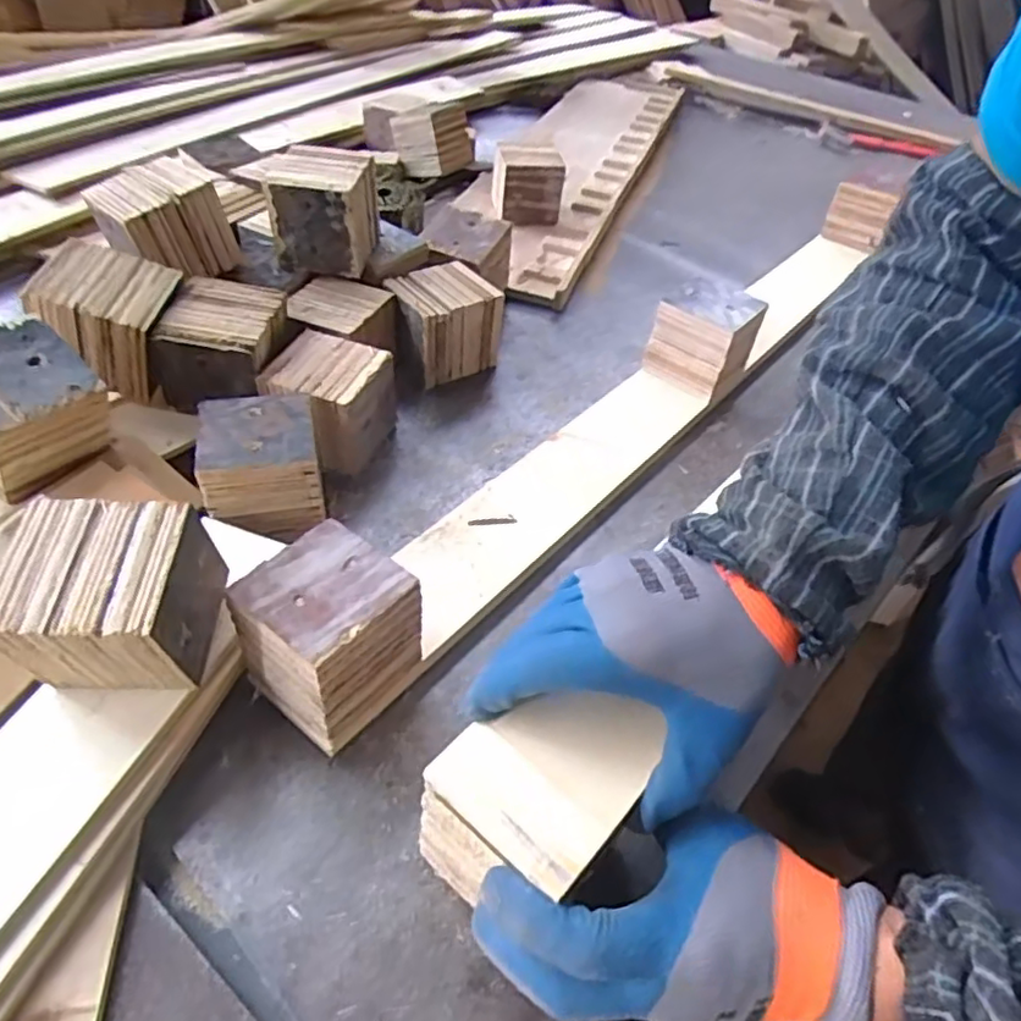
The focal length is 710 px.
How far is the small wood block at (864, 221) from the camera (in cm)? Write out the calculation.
Edges: (868, 186), (847, 246)
Physical span ≈ 8.8 cm
Span in pixels = √((868 - 847)² + (246 - 186)²) = 64 px
Distance = focal length · physical span / span in pixels = 710 · 8.8 / 64 = 97.6 cm
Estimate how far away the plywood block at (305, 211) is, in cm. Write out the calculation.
Edges: (232, 173), (374, 173)
Physical span ≈ 13.4 cm
Span in pixels = 374 - 232 = 142 px
Distance = focal length · physical span / span in pixels = 710 · 13.4 / 142 = 67.0 cm
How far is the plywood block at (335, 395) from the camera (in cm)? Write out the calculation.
Edges: (290, 344), (386, 441)
Physical span ≈ 11.8 cm
Span in pixels = √((386 - 290)² + (441 - 344)²) = 136 px
Distance = focal length · physical span / span in pixels = 710 · 11.8 / 136 = 61.6 cm
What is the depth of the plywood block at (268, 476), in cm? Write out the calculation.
Edges: (285, 394), (285, 541)
Physical span ≈ 11.3 cm
Span in pixels = 541 - 394 = 147 px
Distance = focal length · physical span / span in pixels = 710 · 11.3 / 147 = 54.6 cm
